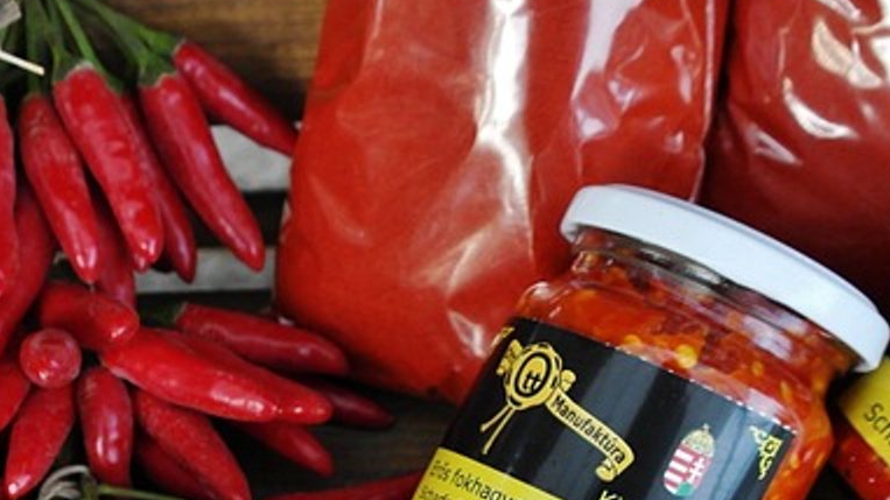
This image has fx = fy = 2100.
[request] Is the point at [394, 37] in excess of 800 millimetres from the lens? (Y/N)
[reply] N
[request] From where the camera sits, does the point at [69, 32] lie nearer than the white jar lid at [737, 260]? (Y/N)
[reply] N
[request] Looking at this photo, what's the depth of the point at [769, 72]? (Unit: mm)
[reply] 400
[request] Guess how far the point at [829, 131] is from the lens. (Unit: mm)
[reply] 396
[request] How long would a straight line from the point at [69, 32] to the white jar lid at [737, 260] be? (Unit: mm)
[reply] 170
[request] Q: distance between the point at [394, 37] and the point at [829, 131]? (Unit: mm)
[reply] 84
